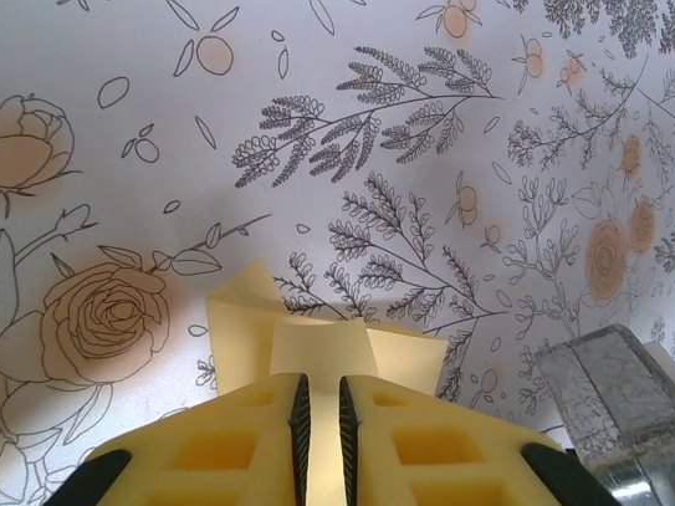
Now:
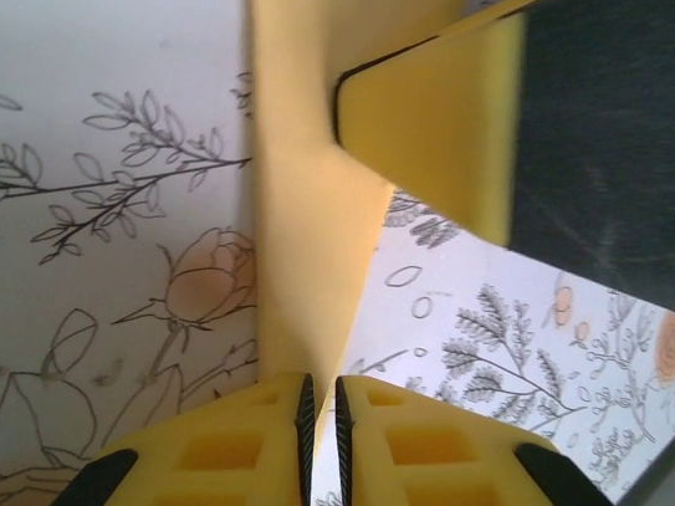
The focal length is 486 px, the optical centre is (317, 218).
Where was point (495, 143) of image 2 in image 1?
out of view
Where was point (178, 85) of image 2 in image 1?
out of view
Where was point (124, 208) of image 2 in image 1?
out of view
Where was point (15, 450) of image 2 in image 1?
out of view
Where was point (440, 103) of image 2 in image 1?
out of view
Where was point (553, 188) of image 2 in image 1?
out of view
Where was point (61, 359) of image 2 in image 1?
out of view
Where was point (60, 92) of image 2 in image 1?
out of view
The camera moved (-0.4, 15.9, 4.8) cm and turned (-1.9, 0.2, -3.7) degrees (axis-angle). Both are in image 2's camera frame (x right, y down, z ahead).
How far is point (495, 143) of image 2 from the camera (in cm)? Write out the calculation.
Match in image 1: out of view, so can't triangulate
Depth by eye: about 7.2 cm
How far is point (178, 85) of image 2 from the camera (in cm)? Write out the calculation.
Match in image 1: out of view, so can't triangulate
Depth by eye: about 8.3 cm
